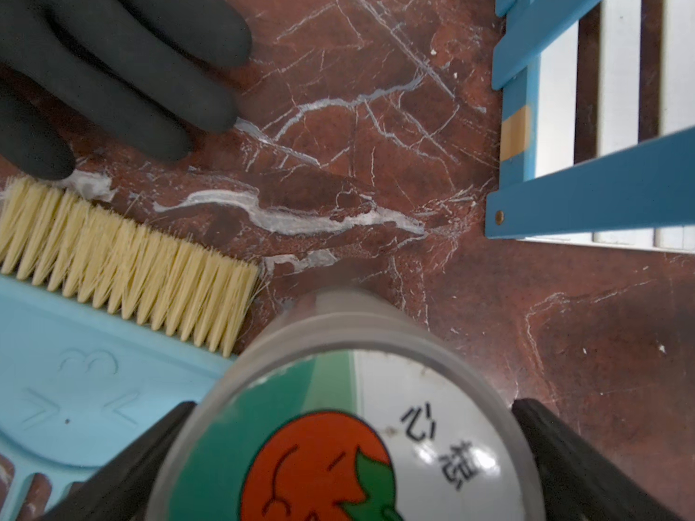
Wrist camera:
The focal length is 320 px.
Relative to the jaws, the side-to-side position of the brush at (113, 264) is 103 millimeters to the left.
The forward offset of the brush at (113, 264) from the gripper's fingertips along the gripper's pointing direction is 52 millimeters.
The vertical component of the brush at (113, 264)'s offset from the gripper axis, in the wrist image, is 19 millimeters up.
